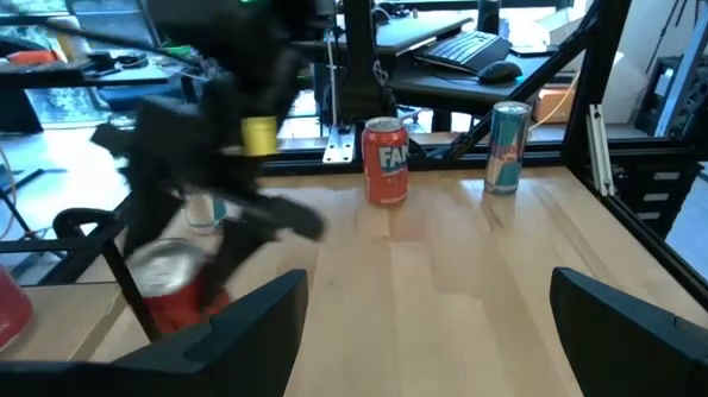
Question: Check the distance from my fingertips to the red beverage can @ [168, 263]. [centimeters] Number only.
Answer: 23.0

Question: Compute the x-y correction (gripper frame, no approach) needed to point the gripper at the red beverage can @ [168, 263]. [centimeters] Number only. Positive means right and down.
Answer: (-16.4, 6.7)

